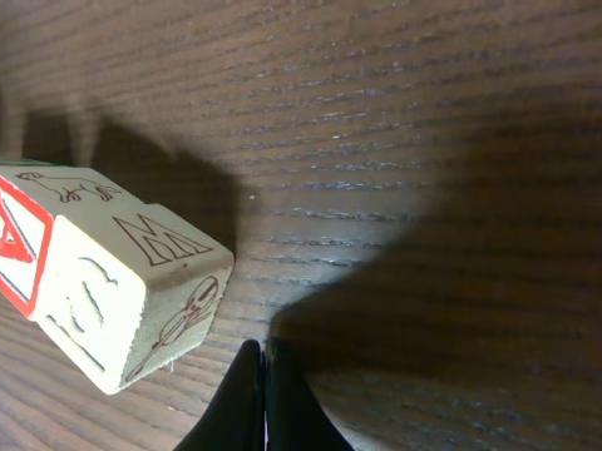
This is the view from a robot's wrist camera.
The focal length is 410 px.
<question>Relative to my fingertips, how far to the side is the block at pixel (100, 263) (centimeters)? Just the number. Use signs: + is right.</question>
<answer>-3.2</answer>
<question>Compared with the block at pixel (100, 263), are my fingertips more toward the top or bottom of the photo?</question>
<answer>bottom</answer>
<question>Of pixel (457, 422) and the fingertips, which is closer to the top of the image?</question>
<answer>the fingertips</answer>
